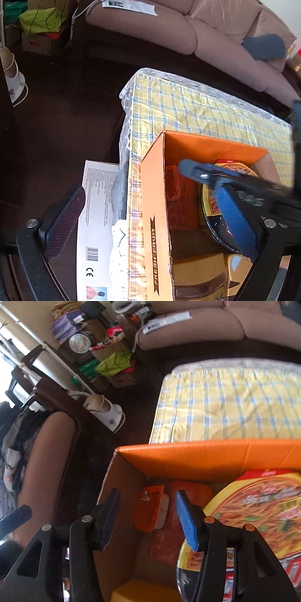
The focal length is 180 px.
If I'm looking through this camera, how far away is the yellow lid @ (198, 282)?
0.158 metres

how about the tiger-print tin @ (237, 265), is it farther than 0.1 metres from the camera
yes

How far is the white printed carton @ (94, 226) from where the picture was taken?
0.317 metres

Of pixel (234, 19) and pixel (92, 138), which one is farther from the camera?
pixel (234, 19)

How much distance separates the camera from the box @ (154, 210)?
0.195 metres

